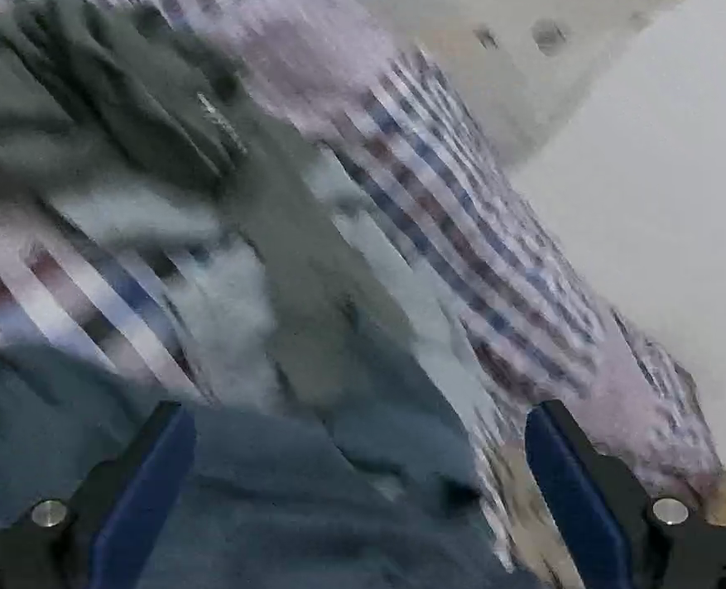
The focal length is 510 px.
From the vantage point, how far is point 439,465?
1.050 ft

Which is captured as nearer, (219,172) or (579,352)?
(219,172)

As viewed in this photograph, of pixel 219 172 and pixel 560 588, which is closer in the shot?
pixel 219 172

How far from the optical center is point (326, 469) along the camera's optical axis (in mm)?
259

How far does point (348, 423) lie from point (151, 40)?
390 millimetres

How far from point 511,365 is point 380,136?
43.4 cm

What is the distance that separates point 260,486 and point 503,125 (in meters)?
1.121

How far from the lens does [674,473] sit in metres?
0.956

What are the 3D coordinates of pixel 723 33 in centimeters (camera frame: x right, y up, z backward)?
(99.1, 69.8, -99.7)

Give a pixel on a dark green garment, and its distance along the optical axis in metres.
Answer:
[36,105], 0.249 metres

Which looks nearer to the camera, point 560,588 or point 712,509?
point 560,588

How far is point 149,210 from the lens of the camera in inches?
13.32

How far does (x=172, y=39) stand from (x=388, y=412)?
1.418ft

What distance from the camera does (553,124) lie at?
114.4 cm

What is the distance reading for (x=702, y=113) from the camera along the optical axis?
108.7cm

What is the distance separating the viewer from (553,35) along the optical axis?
3.494ft

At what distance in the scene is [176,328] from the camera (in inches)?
12.18

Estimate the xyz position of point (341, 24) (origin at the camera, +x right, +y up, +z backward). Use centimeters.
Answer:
(-3.2, 40.4, -68.8)
